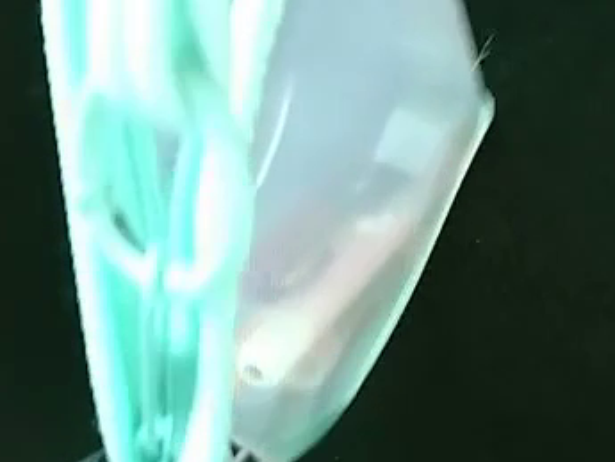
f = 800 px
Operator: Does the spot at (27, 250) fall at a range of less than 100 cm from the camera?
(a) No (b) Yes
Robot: b
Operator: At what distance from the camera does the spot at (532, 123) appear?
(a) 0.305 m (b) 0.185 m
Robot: a
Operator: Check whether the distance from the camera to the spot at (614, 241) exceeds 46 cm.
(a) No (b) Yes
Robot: a
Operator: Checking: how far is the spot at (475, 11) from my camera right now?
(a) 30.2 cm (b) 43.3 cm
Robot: a
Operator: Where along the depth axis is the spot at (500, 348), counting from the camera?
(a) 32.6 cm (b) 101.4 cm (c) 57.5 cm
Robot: a
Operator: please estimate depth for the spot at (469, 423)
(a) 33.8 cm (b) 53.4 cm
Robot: a
